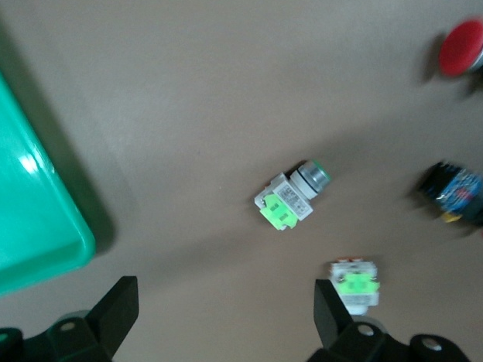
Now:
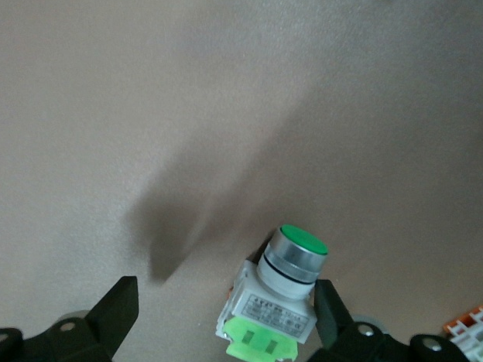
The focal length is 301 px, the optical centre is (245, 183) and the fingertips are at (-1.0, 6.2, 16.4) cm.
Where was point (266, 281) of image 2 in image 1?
[296, 182]
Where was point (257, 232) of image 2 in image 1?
[294, 161]
